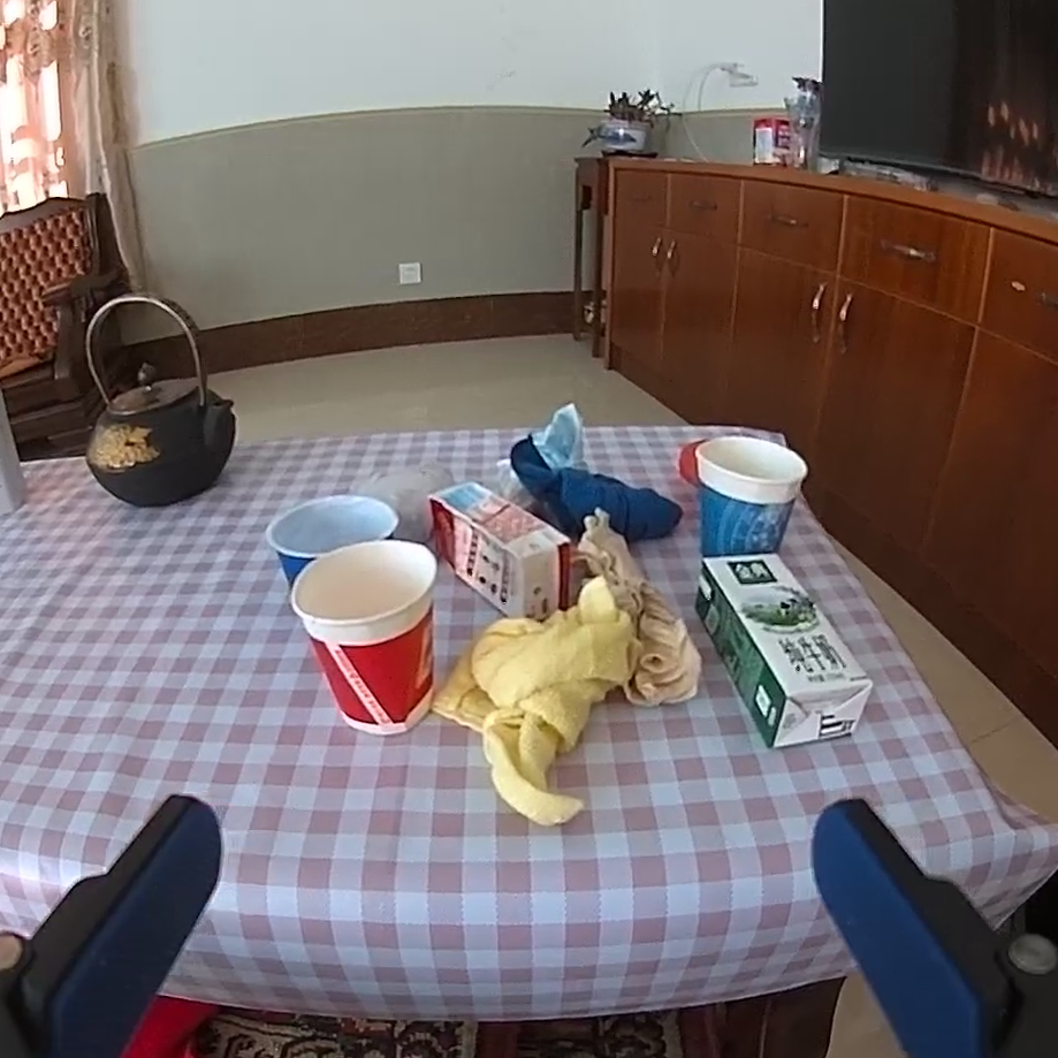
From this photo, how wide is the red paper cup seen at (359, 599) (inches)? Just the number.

2.3

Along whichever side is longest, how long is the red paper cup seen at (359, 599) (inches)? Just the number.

3.8

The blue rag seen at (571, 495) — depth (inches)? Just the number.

18.8

